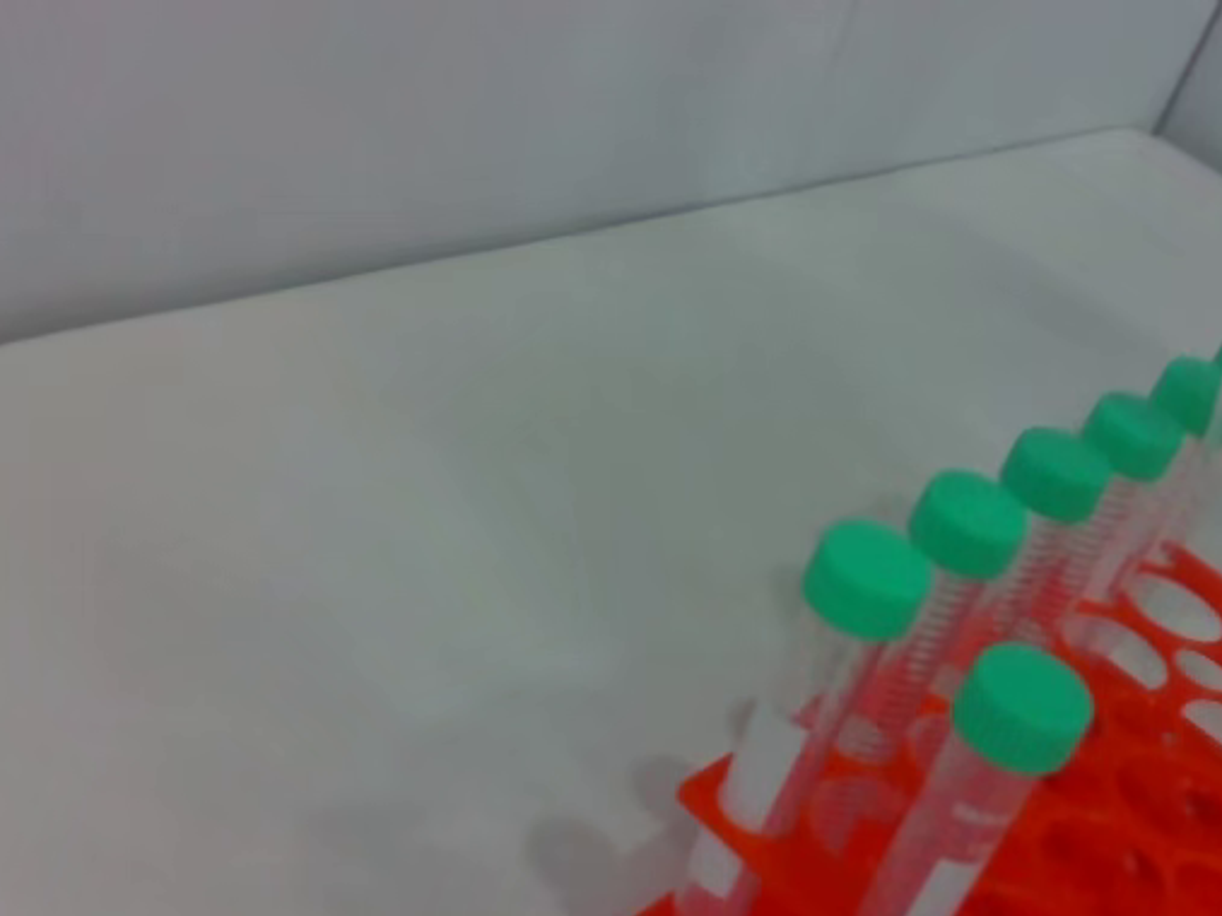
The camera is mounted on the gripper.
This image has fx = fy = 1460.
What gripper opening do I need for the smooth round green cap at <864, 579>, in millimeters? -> 19 millimeters
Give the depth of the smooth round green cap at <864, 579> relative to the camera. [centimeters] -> 23.9 centimeters
